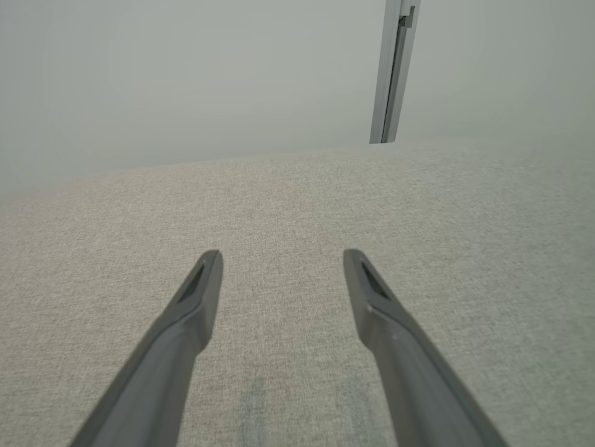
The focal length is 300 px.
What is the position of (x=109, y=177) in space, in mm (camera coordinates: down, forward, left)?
(-58, 374, 236)

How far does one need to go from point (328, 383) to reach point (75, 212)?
0.949 ft

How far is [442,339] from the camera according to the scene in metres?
0.16

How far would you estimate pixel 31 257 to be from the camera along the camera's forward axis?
0.772 feet

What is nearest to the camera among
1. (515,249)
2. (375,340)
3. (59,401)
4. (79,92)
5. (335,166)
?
(375,340)

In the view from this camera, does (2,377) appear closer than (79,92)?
Yes

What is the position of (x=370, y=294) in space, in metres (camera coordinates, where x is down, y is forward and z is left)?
(0.019, 0.080, -0.019)

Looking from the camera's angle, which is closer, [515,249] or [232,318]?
[232,318]

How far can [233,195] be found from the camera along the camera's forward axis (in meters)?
0.30

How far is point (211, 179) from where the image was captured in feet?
1.10

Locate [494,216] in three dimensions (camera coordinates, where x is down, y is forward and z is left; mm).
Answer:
(-5, 244, -158)

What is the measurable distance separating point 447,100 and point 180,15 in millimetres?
562

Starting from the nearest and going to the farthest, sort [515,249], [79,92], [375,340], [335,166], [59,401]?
[375,340], [59,401], [515,249], [335,166], [79,92]

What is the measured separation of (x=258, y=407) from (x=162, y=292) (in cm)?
10.0

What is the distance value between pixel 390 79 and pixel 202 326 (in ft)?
2.29

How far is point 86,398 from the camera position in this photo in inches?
5.63

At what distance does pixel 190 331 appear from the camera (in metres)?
0.08

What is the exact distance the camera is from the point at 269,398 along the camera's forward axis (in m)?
0.14

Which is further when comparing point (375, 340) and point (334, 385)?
point (334, 385)

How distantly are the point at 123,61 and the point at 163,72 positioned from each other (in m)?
0.07

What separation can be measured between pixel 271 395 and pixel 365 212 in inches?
6.43

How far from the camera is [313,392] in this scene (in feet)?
0.47

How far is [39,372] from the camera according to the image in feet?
0.51
